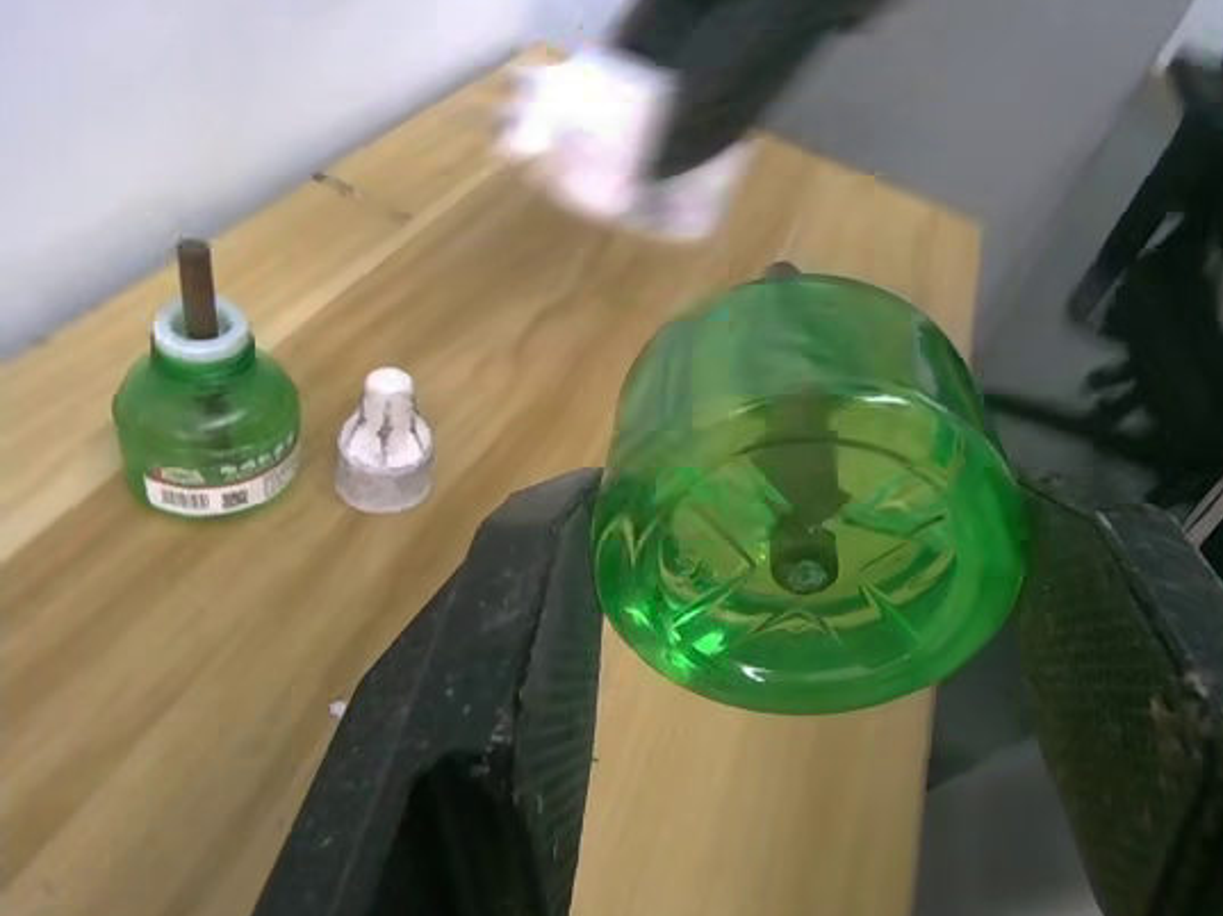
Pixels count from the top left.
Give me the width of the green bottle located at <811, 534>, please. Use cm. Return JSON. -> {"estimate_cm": 4.1}
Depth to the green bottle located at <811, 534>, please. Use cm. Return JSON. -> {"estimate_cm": 8.9}
